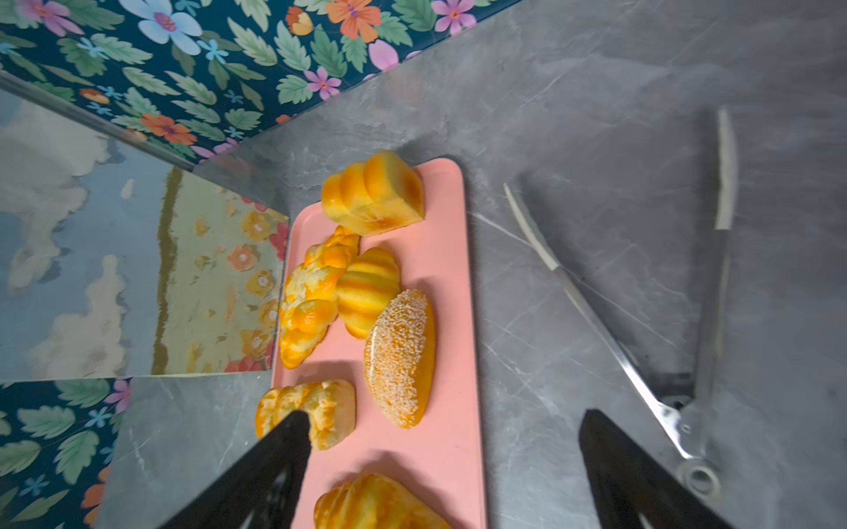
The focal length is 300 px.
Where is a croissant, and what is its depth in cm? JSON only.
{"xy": [369, 283], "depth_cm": 29.9}
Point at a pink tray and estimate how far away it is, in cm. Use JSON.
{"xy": [430, 456], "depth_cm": 26.7}
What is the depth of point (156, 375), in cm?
29.2
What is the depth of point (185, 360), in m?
0.31
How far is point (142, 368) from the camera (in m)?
0.28
